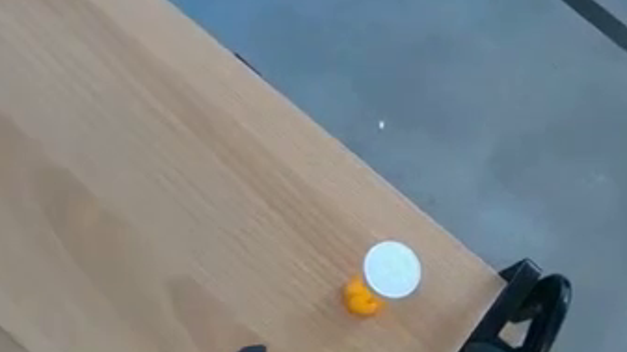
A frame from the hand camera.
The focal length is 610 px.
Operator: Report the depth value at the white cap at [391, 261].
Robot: 0.273 m
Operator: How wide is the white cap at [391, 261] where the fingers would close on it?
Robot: 0.026 m
